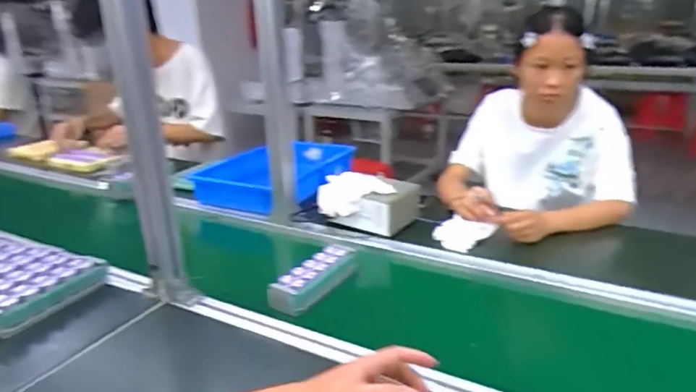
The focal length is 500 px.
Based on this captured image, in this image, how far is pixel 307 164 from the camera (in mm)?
1537

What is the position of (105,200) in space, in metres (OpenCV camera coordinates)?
(-0.659, 0.013, 1.346)

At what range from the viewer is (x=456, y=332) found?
3.419ft

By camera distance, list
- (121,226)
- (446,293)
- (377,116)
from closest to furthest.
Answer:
(446,293), (121,226), (377,116)

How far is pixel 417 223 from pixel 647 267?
503mm

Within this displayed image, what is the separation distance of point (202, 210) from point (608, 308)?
899 millimetres

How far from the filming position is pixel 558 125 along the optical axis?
1.237 meters

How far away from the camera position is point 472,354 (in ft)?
3.444

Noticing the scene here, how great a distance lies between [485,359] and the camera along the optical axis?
1.041 metres

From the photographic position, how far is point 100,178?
140.5cm

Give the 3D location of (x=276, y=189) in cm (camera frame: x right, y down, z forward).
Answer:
(-17.3, -1.7, 119.2)

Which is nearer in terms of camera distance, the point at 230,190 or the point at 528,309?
the point at 528,309

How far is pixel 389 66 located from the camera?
277.4 cm

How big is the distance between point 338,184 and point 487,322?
42.0cm

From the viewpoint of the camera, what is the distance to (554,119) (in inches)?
48.73

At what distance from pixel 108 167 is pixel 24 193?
0.271 meters

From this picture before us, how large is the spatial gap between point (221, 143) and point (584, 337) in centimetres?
122.8

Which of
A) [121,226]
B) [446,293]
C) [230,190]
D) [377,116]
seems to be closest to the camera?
[446,293]

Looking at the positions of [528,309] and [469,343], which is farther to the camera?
[469,343]

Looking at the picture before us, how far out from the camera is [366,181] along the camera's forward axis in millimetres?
1088

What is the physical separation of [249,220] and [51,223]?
650mm

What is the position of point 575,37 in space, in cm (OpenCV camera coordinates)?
(47.8, -33.3, 104.0)
